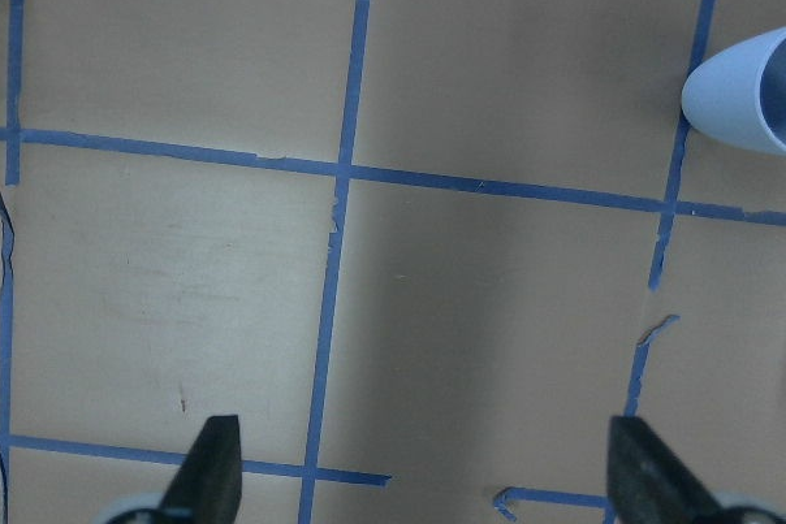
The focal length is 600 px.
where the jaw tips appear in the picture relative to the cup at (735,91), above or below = below
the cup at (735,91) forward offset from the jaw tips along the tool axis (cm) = 19.8
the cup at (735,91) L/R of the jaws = right
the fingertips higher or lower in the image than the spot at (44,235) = lower
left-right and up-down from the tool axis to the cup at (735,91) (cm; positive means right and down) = (19.7, -10.8)
